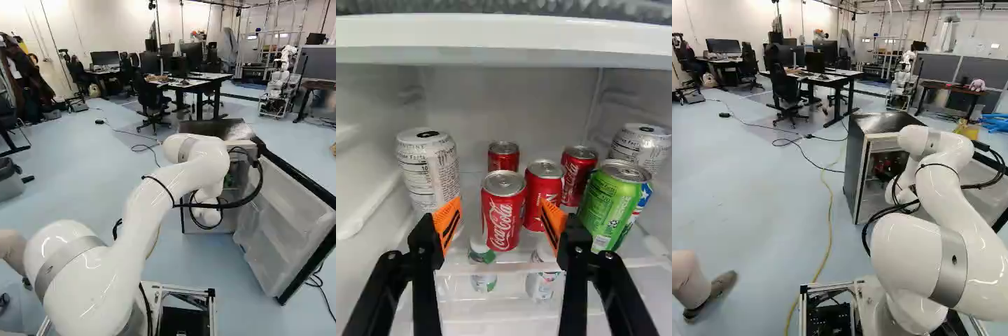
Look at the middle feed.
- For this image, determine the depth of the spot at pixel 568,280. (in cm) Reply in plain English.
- About 9.8 cm.
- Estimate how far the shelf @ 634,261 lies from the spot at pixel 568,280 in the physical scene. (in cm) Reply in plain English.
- The distance is about 19.9 cm.
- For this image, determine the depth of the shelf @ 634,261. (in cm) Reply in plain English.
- The shelf @ 634,261 sits about 22.4 cm away.
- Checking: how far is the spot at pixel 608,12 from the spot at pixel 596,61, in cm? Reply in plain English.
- 2.8 cm or so.
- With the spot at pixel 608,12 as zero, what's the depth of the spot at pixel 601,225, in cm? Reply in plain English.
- It's 10.1 cm deeper.
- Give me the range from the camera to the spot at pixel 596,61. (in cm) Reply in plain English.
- Its depth is about 12.7 cm.
